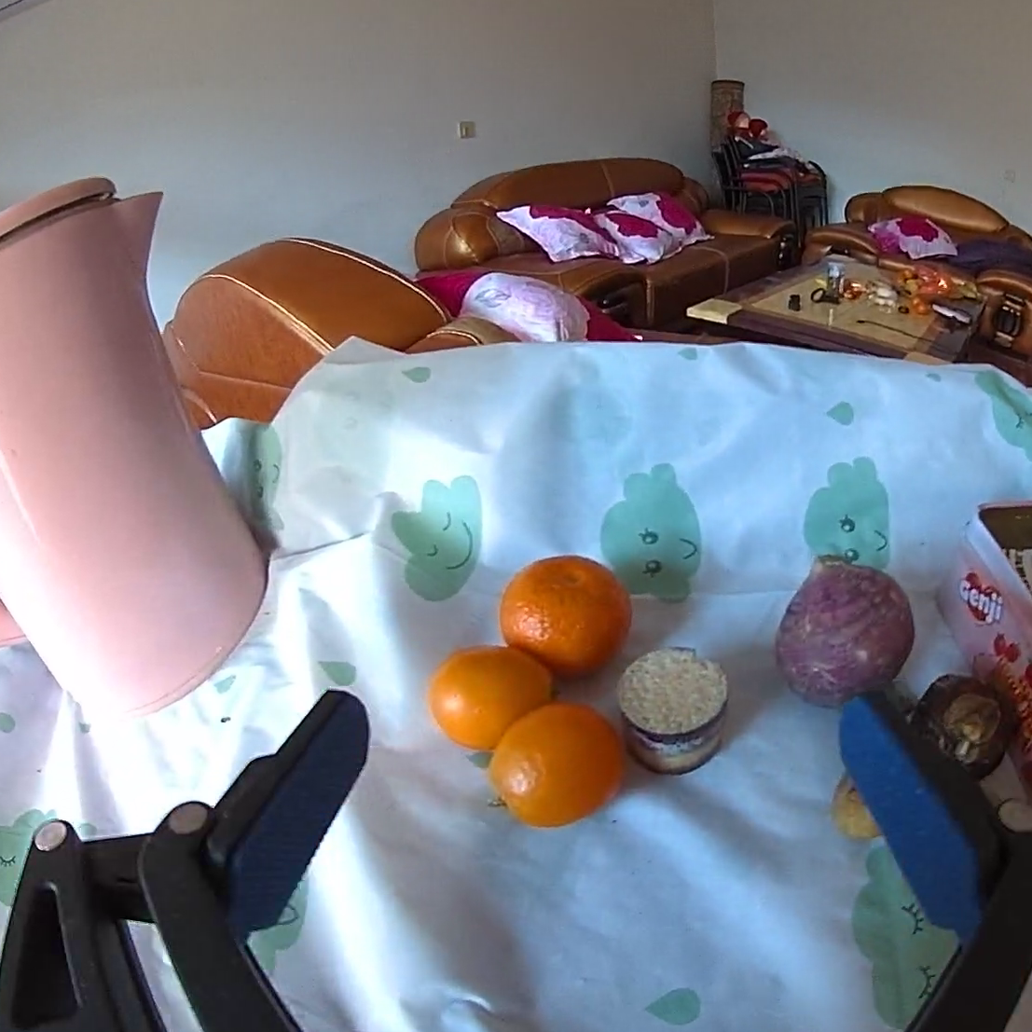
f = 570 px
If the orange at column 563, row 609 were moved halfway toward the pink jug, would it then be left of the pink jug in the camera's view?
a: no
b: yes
a
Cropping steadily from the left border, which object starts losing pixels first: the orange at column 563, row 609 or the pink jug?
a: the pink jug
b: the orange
a
